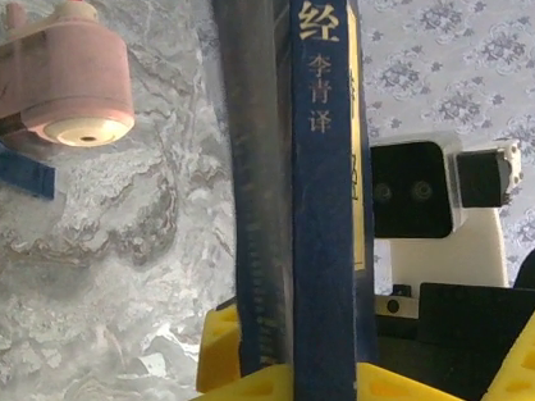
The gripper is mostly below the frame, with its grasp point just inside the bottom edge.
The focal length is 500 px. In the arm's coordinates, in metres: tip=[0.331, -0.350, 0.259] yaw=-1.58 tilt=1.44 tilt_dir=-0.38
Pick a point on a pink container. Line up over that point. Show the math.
Pink container: at (54, 82)
Where the gripper would land: left of the picture
Offset right in the picture ≈ 0.017 m
Offset up in the picture ≈ 0.204 m
Picture right, in the arm's axes = (cos(yaw), sin(yaw)) = (cos(-1.58), sin(-1.58)) = (-0.009, -1.000)
Picture up, in the arm's axes = (-sin(yaw), cos(yaw)) = (1.000, -0.009)
Move = offset right × picture right + offset up × picture up = 0.017 × (-0.009, -1.000) + 0.204 × (1.000, -0.009) = (0.204, -0.019) m
Goal = tip + move = (0.331, -0.350) + (0.204, -0.019) = (0.535, -0.369) m
Length of the move = √(0.204² + (-0.019)²) = 0.205 m
Lined up already (within 0.02 m)? 0.205 ≥ 0.02, so no
